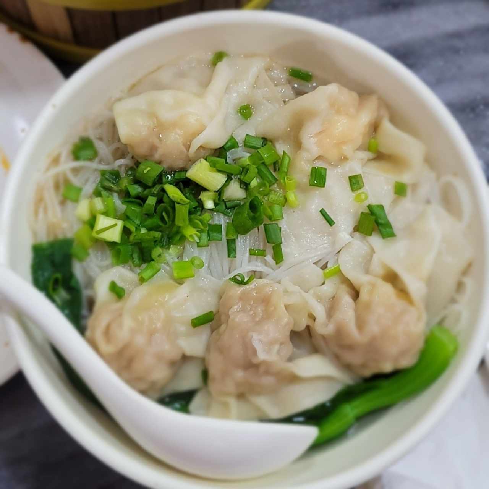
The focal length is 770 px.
lens-to-spring onion garnish located at [206, 175] distance ... 11.1 in
lens-to-wonton soup distance ... 11.4 in
camera depth of the spot at [173, 240] ... 11.1 in
the wonton dumpling located at [151, 328] depth estimate ... 10.6 in
the spot at [468, 364] z distance from camera ... 10.4 in
